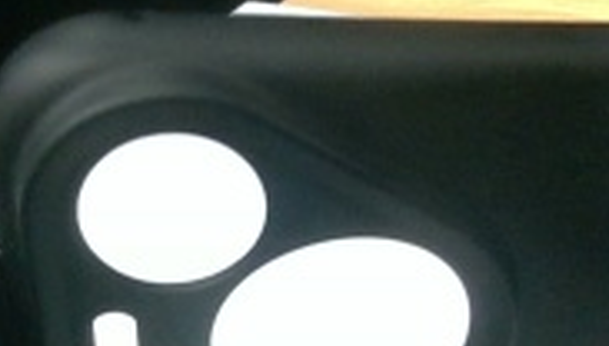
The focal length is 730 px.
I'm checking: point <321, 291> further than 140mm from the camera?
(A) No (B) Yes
(A) No
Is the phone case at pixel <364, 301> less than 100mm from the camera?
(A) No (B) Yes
(B) Yes
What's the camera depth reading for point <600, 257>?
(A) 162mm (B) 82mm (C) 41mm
(B) 82mm
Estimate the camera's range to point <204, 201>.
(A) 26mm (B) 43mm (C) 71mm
(C) 71mm
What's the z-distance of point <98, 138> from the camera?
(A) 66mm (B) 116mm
(A) 66mm
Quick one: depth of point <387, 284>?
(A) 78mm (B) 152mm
(A) 78mm
